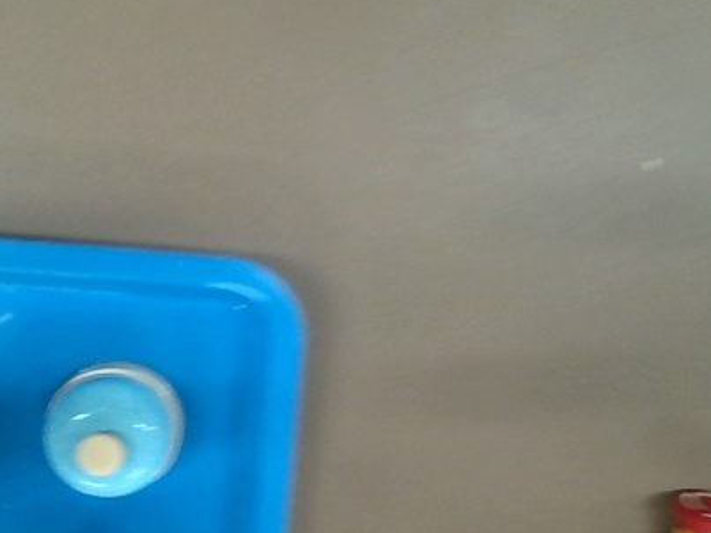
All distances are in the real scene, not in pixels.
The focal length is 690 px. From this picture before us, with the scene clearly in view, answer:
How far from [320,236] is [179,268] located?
7.5cm

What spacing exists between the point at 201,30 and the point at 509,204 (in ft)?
0.568

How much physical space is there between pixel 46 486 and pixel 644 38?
0.378 meters

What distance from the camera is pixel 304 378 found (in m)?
0.352

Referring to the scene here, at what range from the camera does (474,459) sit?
0.371 meters

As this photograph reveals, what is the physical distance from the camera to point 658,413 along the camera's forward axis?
383mm

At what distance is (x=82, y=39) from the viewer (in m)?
0.318

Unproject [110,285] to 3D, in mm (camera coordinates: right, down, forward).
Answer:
(-119, 10, 328)

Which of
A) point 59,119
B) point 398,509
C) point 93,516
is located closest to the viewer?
point 59,119

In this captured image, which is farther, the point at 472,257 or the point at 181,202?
the point at 472,257

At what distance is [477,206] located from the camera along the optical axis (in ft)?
1.166

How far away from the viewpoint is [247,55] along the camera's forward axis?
13.00 inches

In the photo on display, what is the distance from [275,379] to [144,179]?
0.115 meters

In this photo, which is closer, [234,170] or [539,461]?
[234,170]

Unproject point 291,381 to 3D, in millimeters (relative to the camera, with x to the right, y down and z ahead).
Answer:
(-30, 54, 319)

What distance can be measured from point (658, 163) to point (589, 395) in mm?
127

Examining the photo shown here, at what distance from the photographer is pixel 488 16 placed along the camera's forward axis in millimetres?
345

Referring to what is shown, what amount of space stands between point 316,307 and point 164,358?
8.1cm

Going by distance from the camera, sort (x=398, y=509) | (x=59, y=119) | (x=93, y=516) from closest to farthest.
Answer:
(x=59, y=119)
(x=93, y=516)
(x=398, y=509)

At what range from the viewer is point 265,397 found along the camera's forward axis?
32.2 centimetres

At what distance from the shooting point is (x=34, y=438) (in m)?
0.332

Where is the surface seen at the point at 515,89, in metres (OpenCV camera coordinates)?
(0.078, -0.087, 0.351)

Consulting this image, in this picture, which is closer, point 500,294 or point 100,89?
point 100,89
